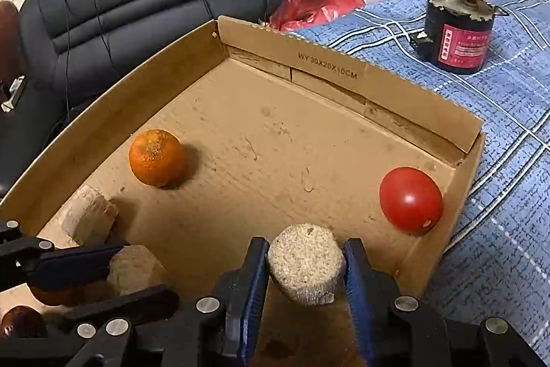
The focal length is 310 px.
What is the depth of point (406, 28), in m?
0.245
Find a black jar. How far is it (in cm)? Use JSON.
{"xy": [461, 33], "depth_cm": 19.2}
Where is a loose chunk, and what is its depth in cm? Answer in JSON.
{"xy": [89, 216], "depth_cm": 13.0}
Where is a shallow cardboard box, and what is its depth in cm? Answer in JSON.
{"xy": [331, 71], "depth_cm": 17.9}
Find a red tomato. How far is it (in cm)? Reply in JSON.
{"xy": [411, 201], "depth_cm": 12.8}
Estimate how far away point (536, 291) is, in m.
0.116
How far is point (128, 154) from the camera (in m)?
0.184
